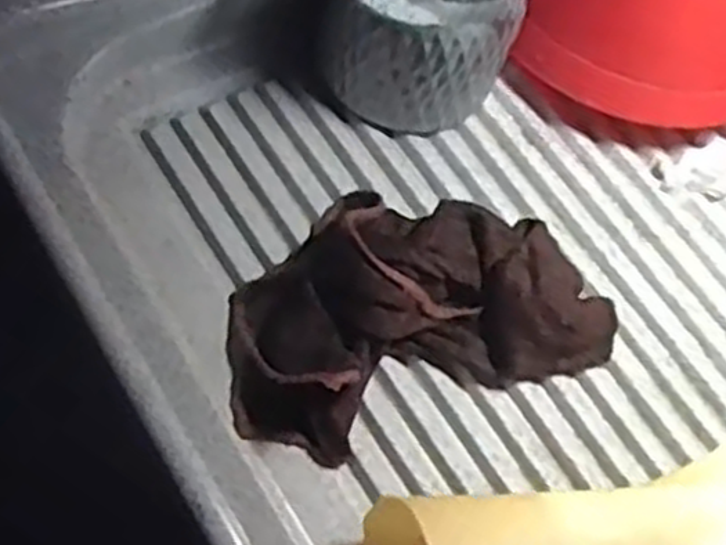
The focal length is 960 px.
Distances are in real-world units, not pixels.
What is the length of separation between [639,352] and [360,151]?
0.588 feet

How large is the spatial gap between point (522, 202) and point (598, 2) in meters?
0.11

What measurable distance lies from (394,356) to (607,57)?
0.670ft

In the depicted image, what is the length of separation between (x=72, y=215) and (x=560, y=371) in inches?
9.97

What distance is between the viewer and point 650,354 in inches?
20.44

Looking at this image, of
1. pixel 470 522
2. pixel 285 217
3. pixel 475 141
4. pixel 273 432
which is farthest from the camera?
pixel 475 141

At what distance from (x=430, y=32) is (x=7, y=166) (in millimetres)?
217

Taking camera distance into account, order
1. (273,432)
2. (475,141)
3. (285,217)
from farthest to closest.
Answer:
(475,141)
(285,217)
(273,432)

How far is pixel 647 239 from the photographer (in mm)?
553

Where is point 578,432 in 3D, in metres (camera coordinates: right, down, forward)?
(0.104, 0.078, 0.490)

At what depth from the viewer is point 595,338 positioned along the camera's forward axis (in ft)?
1.63

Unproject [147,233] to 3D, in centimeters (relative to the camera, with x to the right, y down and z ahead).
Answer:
(-11.0, -2.0, 47.9)

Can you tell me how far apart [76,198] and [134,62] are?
9.7 cm

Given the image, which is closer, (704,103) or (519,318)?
(519,318)

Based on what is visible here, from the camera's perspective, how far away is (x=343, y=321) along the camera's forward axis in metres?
0.45

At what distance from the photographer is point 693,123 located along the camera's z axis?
557 mm

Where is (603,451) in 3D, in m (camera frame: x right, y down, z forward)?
(0.115, 0.087, 0.488)

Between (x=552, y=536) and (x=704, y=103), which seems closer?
(x=552, y=536)

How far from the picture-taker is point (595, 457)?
0.48 meters

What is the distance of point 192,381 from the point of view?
0.42m

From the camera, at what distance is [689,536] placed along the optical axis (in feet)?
1.34

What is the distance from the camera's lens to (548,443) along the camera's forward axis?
1.584ft

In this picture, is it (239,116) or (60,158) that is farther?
(239,116)
